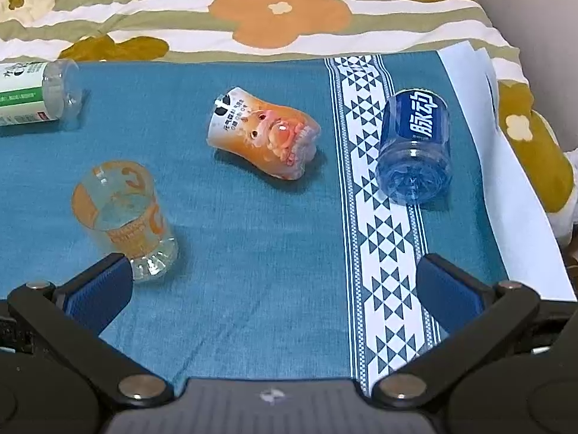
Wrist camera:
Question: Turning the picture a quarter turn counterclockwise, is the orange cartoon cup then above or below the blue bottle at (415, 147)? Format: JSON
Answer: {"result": "below"}

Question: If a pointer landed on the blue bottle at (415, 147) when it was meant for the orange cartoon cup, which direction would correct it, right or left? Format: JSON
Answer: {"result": "left"}

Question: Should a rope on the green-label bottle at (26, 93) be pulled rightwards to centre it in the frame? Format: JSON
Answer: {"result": "yes"}

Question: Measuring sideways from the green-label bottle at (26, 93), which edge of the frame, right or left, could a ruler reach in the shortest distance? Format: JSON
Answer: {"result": "left"}

